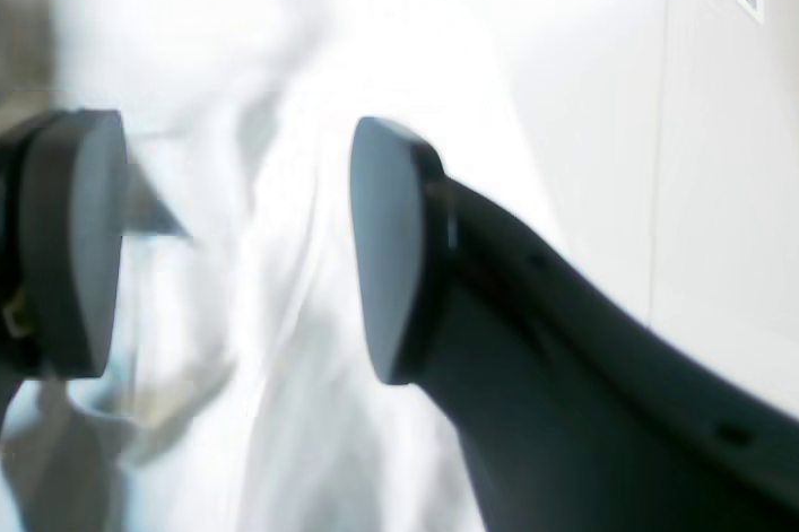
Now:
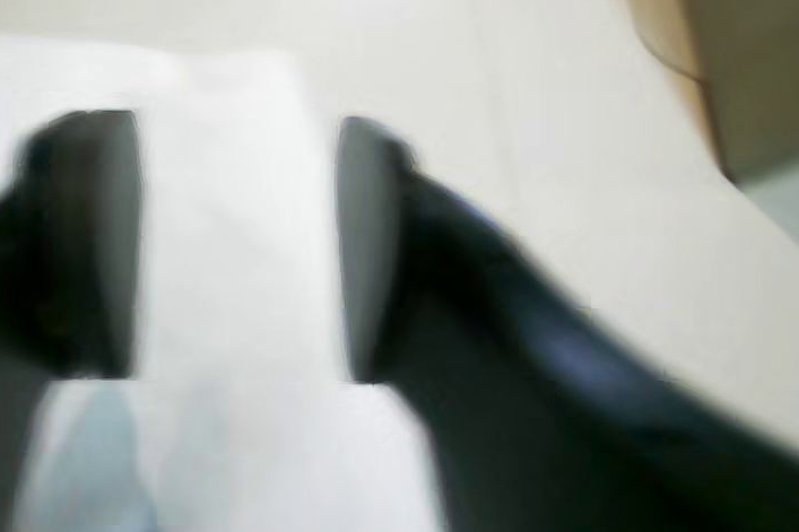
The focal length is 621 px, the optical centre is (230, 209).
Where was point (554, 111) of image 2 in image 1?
[707, 212]
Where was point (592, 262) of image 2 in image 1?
hidden
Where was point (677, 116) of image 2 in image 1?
out of view
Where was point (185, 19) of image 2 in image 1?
out of view
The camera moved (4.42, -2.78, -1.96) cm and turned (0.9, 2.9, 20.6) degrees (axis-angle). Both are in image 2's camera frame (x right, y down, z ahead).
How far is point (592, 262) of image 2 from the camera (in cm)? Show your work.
In image 1: hidden, so can't triangulate
Estimated depth ≈ 38.2 cm
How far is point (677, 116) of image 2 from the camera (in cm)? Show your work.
In image 1: out of view, so can't triangulate
Estimated depth ≈ 50.1 cm
